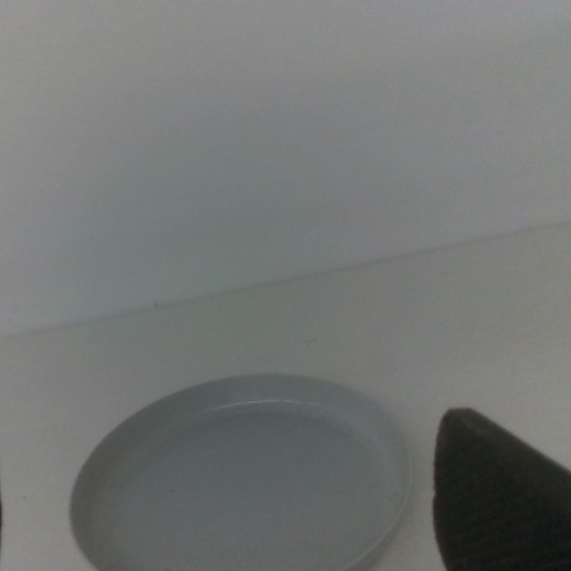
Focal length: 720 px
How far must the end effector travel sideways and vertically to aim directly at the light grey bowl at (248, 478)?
Shift 2.8 centimeters right and 17.9 centimeters down.
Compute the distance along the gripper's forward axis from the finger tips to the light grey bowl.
24.6 centimeters in the pointing direction.
